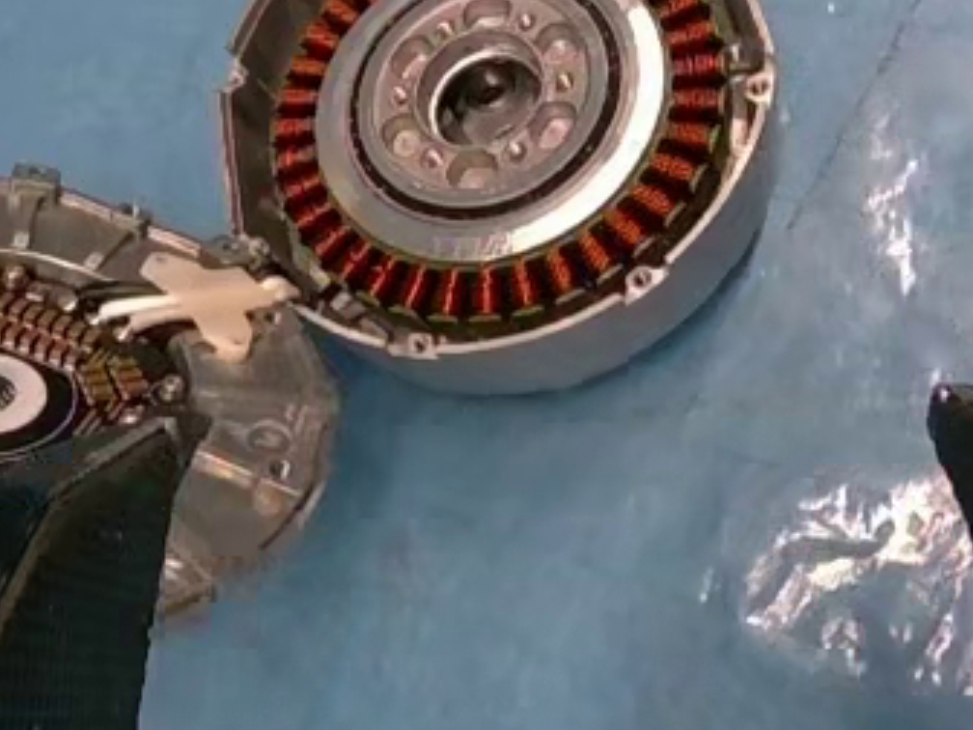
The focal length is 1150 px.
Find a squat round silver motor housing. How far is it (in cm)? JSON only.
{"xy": [505, 88], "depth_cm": 18.0}
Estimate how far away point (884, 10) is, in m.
0.189
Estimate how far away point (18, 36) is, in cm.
27.4
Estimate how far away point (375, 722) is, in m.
0.168
